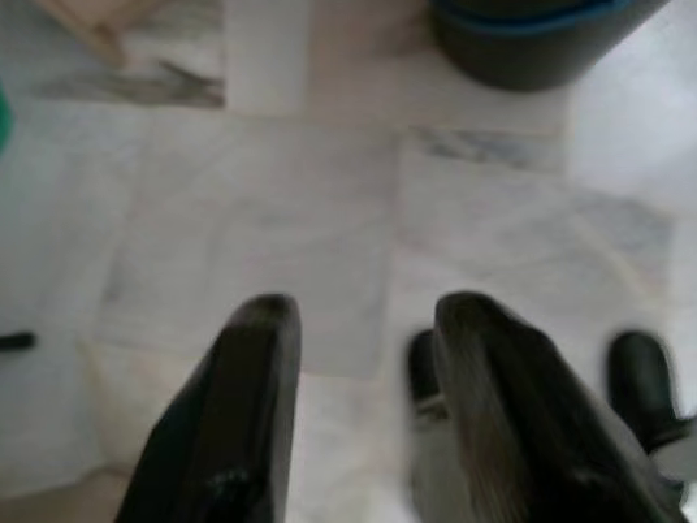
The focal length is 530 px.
(1) Can you tell me which is farther away, point (407,357) or point (48,46)?
Solution: point (48,46)
(2) Report the depth value at point (356,400). (in inches)
Solution: 25.0
(3) Looking at this photo, is point (281,471) farther from the camera than point (138,251)?
Solution: no
(4) How far from the camera would you say point (190,34) is (inches)?
Solution: 28.1
(5) How much distance separates the camera from point (483,327) (inches)?
Solution: 3.1
